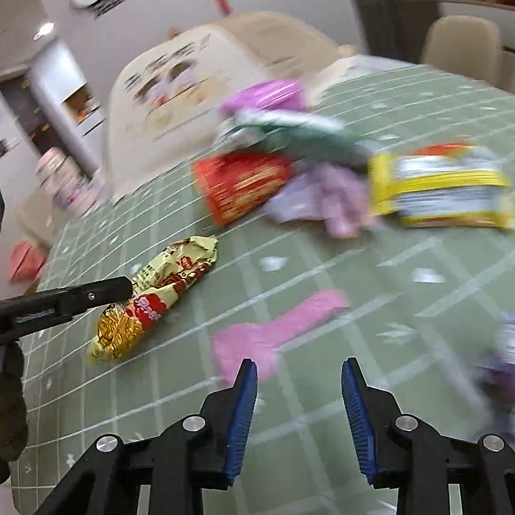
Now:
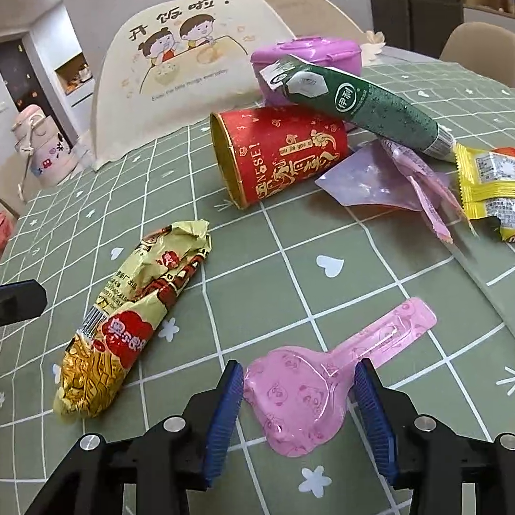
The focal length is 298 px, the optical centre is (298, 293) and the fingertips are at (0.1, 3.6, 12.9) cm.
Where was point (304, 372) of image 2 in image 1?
[250, 339]
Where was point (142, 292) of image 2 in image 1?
[163, 282]
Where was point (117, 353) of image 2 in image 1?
[140, 319]
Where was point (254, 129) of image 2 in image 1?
[219, 172]
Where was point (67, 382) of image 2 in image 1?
[101, 333]
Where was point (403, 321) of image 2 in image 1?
[320, 299]
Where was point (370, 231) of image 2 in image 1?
[308, 233]
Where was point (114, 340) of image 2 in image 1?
[139, 311]
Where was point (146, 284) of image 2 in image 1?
[167, 277]
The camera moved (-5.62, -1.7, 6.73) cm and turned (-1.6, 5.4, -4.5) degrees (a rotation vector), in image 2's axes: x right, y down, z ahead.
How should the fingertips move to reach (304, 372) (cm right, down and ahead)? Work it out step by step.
Match in image 1: (250, 339)
Lens distortion: small
Without the rotation = (250, 339) rotated by (1.6, -5.4, 4.5) degrees = (218, 326)
Shift in x = 218 - 304 = -86 px
Pixels from centre = 218 - 298 = -80 px
Depth = (focal length * move right - pixels from centre * move ahead) / shift = (298 * (-5.62) - (-80) * 6.73) / (-86) = (-1674.76 - (-538.4)) / (-86) = -1136.36 / (-86) = 13.2 cm
Right of the camera = (x - centre x) * depth / focal length = (304 - 298) * 13.2 / 298 = 0.3 cm
Down from the camera = (y - centre y) * depth / focal length = (372 - 293) * 13.2 / 298 = 3.5 cm
From the fingertips = (right, down, depth) - fingertips = (0.3, 3.5, 13.2) - (0.1, 3.6, 12.9) = (0.2, -0.1, 0.3) cm
Between the fingers? yes
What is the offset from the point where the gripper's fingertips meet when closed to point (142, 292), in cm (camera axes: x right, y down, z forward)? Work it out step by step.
Match in image 1: (163, 282)
Lens distortion: too large to triangulate
Depth ~ 14.9 cm
Right of the camera ~ -8.6 cm
Down from the camera ~ -0.1 cm
From the fingertips = (right, down, depth) - fingertips = (-8.6, -0.1, 14.9) - (0.1, 3.6, 12.9) = (-8.7, -3.7, 2.0) cm
Between the fingers? no
